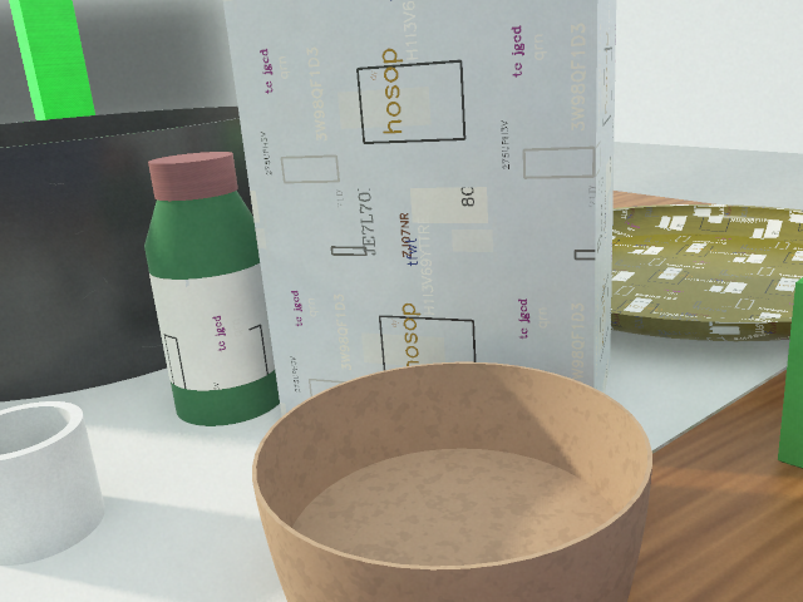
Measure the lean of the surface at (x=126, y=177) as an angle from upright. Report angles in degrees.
1 degree

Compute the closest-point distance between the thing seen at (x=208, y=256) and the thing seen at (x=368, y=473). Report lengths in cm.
7 cm

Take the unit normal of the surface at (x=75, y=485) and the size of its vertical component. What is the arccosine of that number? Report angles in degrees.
90 degrees

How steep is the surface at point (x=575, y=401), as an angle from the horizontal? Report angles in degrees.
87 degrees

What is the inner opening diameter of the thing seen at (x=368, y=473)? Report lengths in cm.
9 cm

